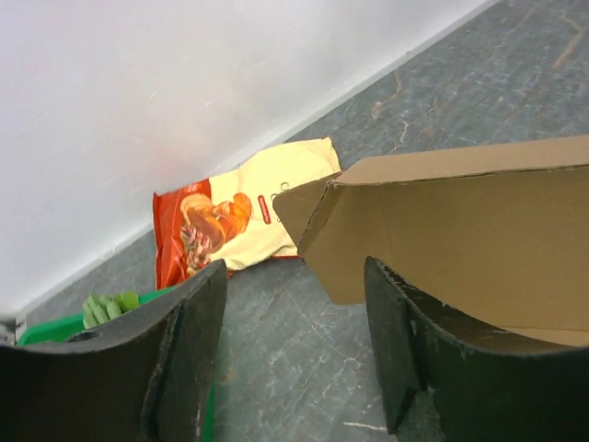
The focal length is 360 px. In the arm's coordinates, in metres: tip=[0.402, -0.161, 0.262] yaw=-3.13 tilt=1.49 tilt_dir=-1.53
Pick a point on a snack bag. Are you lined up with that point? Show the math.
Snack bag: at (222, 216)
Spot straight below the gripper: (386, 384)
Offset right in the picture: about -0.169 m
Offset up in the picture: about 0.197 m
Picture right, in the arm's axes = (cos(yaw), sin(yaw)) = (cos(-3.13), sin(-3.13)) = (-1.000, -0.012)
Picture up, in the arm's axes = (-sin(yaw), cos(yaw)) = (0.012, -1.000)
Move = offset right * picture right + offset up * picture up = -0.169 * (-1.000, -0.012) + 0.197 * (0.012, -1.000) = (0.171, -0.195) m
New position = tip + move = (0.402, -0.161) + (0.171, -0.195) = (0.573, -0.356) m
Distance to move = sqrt(0.171^2 + (-0.195)^2) = 0.259 m
Lined up (within 0.02 m)? 0.259 >= 0.02, so no
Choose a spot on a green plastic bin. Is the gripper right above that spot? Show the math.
Green plastic bin: at (58, 331)
Spot straight below the gripper: (386, 384)
Offset right in the picture: about -0.364 m
Offset up in the picture: about 0.069 m
Picture right, in the arm's axes = (cos(yaw), sin(yaw)) = (cos(-3.13), sin(-3.13)) = (-1.000, -0.012)
Picture up, in the arm's axes = (-sin(yaw), cos(yaw)) = (0.012, -1.000)
Move = offset right * picture right + offset up * picture up = -0.364 * (-1.000, -0.012) + 0.069 * (0.012, -1.000) = (0.365, -0.065) m
New position = tip + move = (0.402, -0.161) + (0.365, -0.065) = (0.767, -0.226) m
Distance to move = sqrt(0.365^2 + (-0.065)^2) = 0.371 m
Lined up (within 0.02 m)? 0.371 >= 0.02, so no
